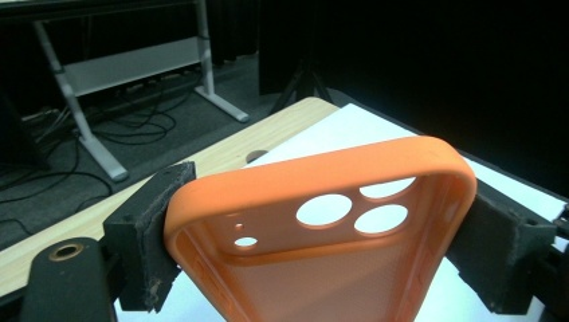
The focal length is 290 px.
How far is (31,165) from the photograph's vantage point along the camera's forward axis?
115.5 cm

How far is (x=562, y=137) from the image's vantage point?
794 millimetres

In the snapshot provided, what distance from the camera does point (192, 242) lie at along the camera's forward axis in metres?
0.08

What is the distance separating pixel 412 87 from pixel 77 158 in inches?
61.46

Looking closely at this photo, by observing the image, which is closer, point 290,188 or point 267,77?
point 290,188

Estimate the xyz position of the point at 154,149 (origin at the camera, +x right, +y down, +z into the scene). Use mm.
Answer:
(-665, -60, 1491)

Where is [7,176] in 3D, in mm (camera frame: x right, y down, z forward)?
(-1227, 67, 1281)

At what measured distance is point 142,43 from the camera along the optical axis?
1.56m

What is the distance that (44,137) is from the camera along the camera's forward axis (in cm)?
149.5

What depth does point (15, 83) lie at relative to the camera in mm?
1378

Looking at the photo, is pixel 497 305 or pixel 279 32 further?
pixel 279 32

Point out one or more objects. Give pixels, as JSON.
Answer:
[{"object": "case", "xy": [322, 227]}]

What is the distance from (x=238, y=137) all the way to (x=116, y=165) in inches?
41.55

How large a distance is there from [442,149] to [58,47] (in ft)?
5.51

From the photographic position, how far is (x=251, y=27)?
2.34 meters

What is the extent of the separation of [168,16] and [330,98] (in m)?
1.00

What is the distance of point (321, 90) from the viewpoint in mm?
1636

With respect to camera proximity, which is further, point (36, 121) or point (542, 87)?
point (36, 121)
